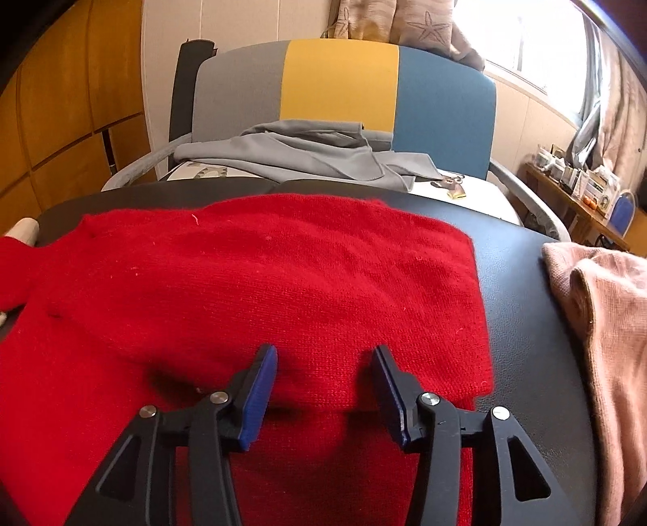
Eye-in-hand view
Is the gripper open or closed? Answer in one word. Open
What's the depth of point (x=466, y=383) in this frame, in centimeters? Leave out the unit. 11
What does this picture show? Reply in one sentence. A two-fingered gripper is over a red knitted garment on a dark table, with a pink knit to the right and a chair with grey, yellow and blue sections behind.
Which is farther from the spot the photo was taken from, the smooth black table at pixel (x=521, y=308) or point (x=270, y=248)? smooth black table at pixel (x=521, y=308)
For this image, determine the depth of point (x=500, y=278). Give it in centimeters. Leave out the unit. 21
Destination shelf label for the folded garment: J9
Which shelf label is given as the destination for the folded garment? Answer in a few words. Shelf J9
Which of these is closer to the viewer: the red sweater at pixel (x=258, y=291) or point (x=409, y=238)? red sweater at pixel (x=258, y=291)
